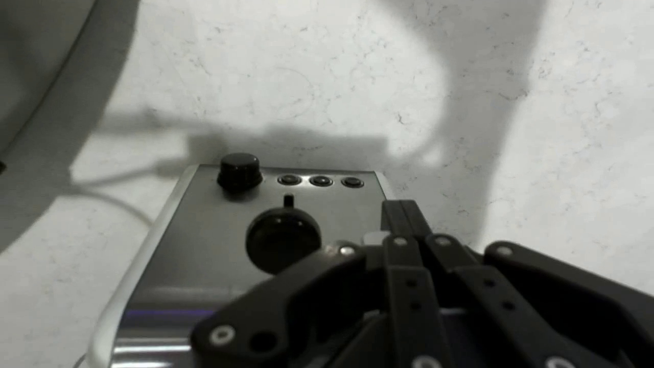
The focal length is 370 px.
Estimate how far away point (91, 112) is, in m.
0.270
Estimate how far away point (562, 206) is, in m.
0.349
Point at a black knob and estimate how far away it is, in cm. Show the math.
Pixel: (239, 177)
Edges: (218, 175), (259, 168)
Apparent size = √((259 - 218)² + (175 - 168)²) = 42 px
Physical size ≈ 2.6 cm
Distance = focal length · physical size / apparent size = 370 · 2.6 / 42 = 22.9 cm
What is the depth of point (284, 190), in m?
0.246
